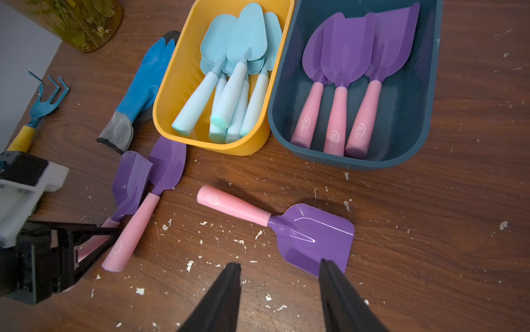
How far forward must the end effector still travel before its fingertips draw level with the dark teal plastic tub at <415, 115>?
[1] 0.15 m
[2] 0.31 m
[1]
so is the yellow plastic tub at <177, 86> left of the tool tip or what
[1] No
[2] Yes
[2]
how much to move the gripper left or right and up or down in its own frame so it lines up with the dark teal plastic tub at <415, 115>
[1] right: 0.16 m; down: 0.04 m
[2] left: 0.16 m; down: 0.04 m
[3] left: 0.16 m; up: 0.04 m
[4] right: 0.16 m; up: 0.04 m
[4]
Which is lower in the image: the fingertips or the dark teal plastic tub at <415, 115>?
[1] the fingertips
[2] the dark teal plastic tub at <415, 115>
[1]
